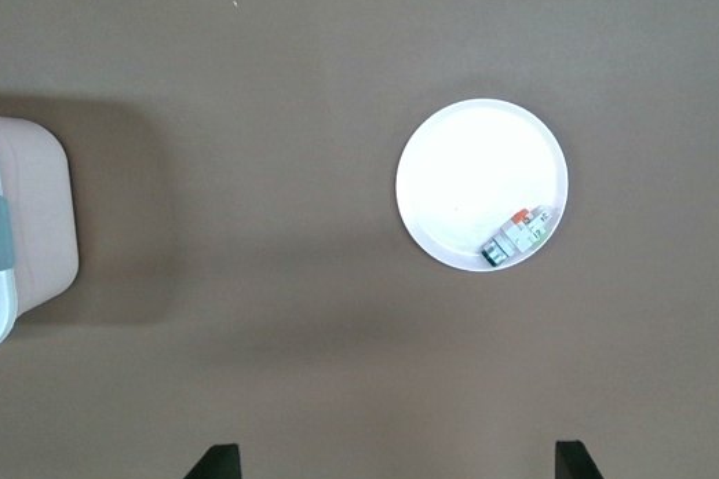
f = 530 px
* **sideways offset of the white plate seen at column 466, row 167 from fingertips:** right 5.0 centimeters
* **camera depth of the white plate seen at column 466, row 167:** 58.2 centimeters
